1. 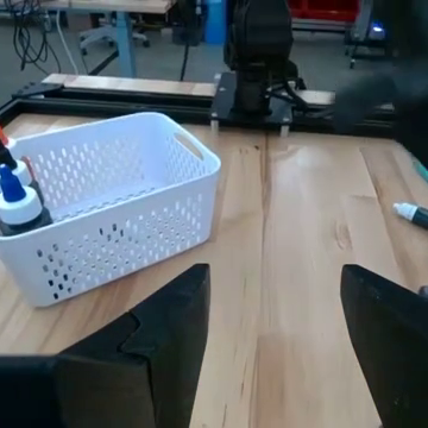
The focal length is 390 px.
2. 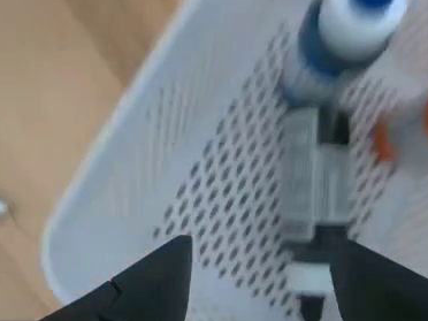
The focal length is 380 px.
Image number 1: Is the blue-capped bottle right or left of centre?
left
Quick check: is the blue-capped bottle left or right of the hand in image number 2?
right
